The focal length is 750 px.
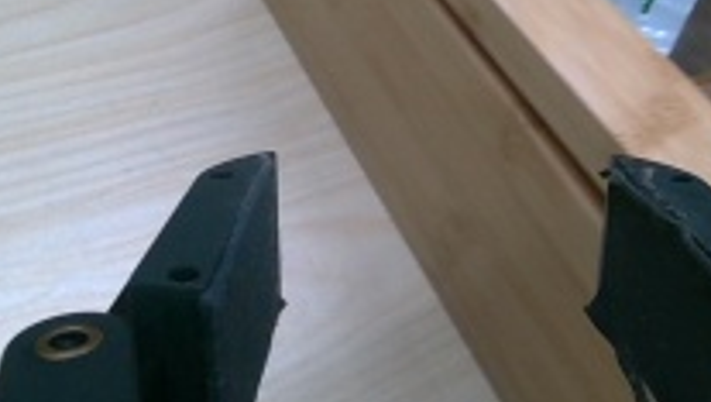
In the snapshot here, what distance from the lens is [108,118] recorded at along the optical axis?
0.752 feet

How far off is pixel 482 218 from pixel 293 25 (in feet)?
0.362

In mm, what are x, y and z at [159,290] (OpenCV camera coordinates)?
(-19, 8, 72)

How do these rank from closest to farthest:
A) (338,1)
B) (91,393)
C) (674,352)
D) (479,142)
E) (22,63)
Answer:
(91,393) < (674,352) < (479,142) < (338,1) < (22,63)

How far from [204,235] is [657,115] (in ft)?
0.284

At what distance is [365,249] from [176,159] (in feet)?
0.205

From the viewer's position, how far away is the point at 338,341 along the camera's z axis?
0.195 metres

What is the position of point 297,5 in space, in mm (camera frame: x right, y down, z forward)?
(-19, -63, 241)

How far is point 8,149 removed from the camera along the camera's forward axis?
0.218m

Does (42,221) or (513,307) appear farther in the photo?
(42,221)

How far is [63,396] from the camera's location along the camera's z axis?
63mm

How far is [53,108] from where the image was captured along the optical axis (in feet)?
0.751

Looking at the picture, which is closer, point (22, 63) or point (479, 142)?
point (479, 142)

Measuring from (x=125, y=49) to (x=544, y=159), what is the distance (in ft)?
0.518

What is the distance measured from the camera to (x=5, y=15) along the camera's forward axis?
0.248 m

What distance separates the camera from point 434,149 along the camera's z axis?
18.3 centimetres

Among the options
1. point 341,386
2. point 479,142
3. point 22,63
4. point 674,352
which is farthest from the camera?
point 22,63

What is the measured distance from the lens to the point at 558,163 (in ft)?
0.463

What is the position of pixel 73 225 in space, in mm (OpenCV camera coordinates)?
(-77, 6, 206)

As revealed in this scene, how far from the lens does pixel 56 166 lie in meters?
0.216

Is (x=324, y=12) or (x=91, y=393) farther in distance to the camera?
(x=324, y=12)

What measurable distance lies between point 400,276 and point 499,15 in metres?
0.089

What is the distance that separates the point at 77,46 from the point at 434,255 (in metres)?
0.137
